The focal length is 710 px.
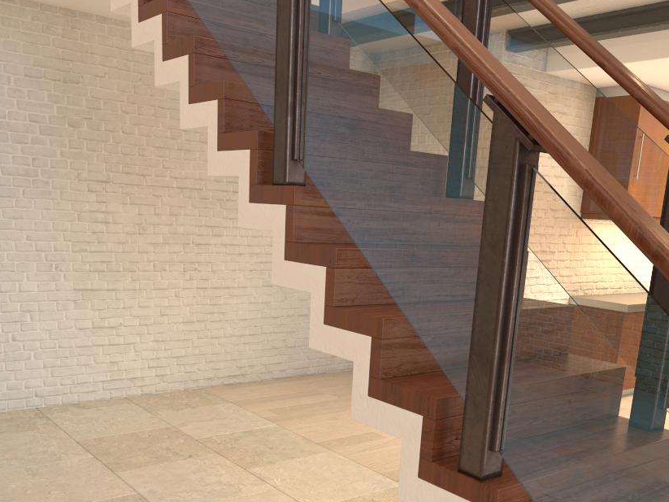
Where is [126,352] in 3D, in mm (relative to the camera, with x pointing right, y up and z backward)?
(-1710, -831, -5827)

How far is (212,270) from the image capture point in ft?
20.6

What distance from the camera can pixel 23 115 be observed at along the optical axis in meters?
5.31

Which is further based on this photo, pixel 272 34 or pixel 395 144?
pixel 272 34

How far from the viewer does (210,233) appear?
6.23 metres

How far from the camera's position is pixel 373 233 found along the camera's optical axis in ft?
7.40

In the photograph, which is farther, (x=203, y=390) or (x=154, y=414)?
(x=203, y=390)

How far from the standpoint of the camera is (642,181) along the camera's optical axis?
98.6 inches

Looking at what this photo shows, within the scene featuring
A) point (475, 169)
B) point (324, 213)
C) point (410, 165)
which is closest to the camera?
point (475, 169)

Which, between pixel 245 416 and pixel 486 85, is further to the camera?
pixel 245 416

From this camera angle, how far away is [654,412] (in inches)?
58.8

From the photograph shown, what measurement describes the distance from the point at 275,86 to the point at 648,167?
4.30 feet

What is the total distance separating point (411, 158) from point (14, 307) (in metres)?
4.14

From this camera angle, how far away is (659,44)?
18.1 ft

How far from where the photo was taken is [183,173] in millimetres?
6058

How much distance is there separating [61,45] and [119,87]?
46cm

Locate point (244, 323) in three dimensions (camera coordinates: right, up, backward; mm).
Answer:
(-823, -658, -6489)

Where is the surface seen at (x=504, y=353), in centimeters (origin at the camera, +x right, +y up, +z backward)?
(44, -26, -181)

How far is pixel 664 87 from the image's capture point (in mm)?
6555

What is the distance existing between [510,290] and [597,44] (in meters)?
1.31

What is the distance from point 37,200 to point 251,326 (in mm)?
2081

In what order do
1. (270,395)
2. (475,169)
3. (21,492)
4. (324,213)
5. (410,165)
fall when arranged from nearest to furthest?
(475,169) < (410,165) < (324,213) < (21,492) < (270,395)

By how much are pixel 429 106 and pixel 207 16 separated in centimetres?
137
